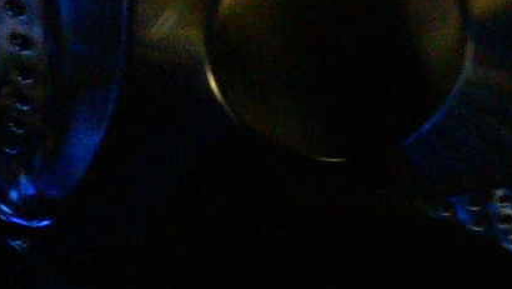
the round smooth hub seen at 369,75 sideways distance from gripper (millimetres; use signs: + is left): -20
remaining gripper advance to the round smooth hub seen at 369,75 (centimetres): 15
